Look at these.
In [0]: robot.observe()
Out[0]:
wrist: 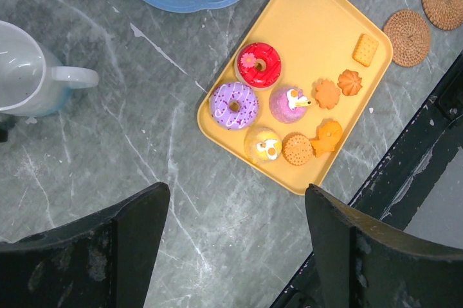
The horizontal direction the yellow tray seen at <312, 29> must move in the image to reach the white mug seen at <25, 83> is left.
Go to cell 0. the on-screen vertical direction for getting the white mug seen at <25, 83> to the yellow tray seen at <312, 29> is up
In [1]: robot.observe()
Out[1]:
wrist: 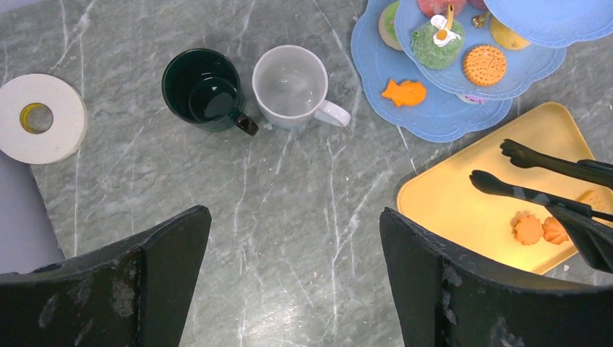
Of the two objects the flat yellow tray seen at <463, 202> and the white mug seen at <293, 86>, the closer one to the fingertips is the white mug.
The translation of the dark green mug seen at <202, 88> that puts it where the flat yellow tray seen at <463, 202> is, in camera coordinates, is 379 mm right, 161 mm down and 31 mm forward.
